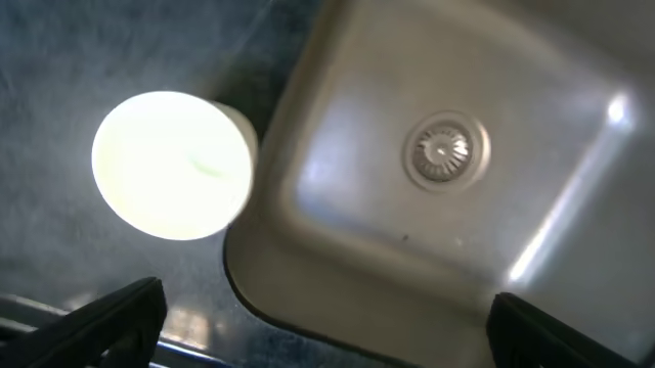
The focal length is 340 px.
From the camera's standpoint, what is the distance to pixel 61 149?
0.790ft

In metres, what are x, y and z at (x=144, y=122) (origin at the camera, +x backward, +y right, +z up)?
(-0.165, -0.089, 0.032)

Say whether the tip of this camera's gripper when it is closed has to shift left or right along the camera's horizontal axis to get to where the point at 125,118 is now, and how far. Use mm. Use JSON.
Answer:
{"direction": "left", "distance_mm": 96}

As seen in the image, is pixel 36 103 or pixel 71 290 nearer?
pixel 36 103

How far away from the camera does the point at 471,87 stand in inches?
16.08

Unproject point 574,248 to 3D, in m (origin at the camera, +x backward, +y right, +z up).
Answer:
(-0.437, 0.327, -0.081)

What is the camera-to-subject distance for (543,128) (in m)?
0.436

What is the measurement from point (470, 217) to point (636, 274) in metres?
0.185

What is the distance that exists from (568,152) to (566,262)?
146mm

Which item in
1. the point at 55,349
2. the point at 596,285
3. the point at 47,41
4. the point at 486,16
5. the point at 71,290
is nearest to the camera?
the point at 55,349

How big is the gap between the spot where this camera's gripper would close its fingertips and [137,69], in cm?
21.9

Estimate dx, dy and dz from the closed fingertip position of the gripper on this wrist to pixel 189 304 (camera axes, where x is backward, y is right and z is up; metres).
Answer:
(-0.181, -0.114, -0.063)

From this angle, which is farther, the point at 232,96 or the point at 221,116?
the point at 232,96

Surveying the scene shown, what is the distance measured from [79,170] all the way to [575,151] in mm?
552

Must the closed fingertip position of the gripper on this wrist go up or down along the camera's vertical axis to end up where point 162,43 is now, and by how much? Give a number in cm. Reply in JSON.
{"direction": "up", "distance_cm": 13.3}

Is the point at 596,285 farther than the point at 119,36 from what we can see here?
Yes

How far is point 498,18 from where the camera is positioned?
1.238ft

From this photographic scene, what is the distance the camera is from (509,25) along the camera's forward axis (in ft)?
1.250

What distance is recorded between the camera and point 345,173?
407 mm

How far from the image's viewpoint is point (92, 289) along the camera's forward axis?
270 mm

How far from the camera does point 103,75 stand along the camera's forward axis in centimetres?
23.0

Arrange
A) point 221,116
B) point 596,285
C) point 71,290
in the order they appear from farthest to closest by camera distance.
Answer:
1. point 596,285
2. point 71,290
3. point 221,116

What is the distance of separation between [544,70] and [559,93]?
3.8 cm

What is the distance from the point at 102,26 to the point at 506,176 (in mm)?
460

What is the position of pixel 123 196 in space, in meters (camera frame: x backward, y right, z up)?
(-0.174, -0.106, -0.005)

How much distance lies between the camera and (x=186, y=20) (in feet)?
0.735
